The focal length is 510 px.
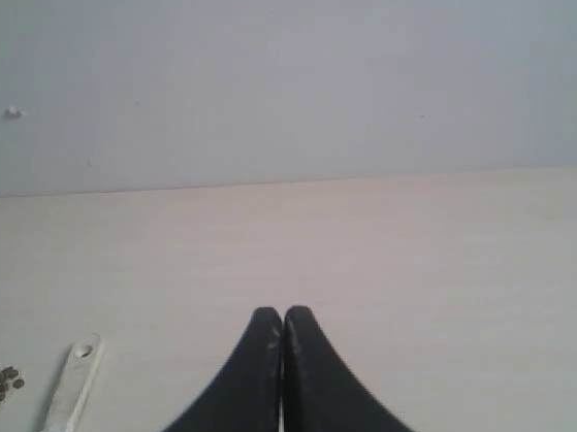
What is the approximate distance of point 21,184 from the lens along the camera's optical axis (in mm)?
749

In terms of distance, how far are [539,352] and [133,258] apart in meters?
0.401

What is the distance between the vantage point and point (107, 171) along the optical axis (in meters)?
0.721

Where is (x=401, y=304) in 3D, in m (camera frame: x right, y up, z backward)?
(0.098, -0.077, -0.446)

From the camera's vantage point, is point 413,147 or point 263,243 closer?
point 263,243

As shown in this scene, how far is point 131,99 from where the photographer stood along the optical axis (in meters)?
0.657

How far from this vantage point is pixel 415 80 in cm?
60.6

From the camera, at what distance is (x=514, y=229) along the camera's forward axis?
0.533m

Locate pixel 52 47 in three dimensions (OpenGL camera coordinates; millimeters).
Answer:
(-296, 211, -633)

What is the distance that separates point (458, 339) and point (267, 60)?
38.6 centimetres

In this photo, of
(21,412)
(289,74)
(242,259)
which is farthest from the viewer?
(289,74)

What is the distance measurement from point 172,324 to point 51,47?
0.405 metres

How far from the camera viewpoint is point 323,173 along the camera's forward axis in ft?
2.255

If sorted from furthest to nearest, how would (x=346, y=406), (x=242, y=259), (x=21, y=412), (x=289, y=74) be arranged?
(x=289, y=74) > (x=242, y=259) > (x=21, y=412) > (x=346, y=406)

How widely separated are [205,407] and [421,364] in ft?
1.109

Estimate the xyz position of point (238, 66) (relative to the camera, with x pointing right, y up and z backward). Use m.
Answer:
(-0.061, 0.183, -0.618)

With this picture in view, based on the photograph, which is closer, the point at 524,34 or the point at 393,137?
the point at 524,34

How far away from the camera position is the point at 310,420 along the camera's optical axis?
0.241 ft

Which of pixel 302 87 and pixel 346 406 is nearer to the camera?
pixel 346 406

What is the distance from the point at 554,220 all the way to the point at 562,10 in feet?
0.735

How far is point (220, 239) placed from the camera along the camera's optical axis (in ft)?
1.897

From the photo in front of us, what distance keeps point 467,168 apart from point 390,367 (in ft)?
1.183

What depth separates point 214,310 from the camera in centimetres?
46.4
